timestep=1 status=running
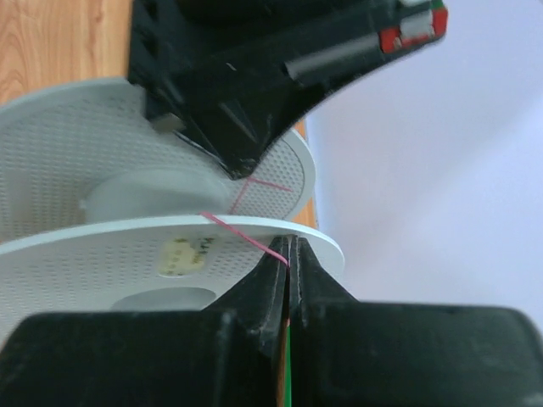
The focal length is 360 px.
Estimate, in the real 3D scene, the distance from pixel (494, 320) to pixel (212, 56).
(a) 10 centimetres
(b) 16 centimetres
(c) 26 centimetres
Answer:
a
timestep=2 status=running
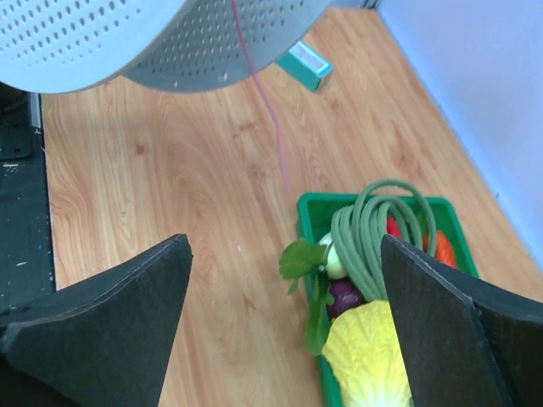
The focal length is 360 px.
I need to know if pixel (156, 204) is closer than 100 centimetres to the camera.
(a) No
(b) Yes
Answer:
b
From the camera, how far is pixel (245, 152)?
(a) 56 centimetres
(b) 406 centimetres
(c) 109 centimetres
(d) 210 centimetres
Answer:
a
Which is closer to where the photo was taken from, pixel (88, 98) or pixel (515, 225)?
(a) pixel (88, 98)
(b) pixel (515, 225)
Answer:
a
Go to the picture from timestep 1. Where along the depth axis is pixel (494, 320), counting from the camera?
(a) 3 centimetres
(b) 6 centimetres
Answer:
a
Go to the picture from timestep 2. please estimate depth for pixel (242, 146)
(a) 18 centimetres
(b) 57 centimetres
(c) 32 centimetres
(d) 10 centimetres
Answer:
b
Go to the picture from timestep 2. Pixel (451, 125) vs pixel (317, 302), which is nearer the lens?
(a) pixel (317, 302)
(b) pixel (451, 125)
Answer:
a
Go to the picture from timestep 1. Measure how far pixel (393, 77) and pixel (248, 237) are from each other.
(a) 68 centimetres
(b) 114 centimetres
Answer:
a
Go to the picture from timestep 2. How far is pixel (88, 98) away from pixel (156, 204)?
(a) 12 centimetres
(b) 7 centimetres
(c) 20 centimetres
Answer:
c
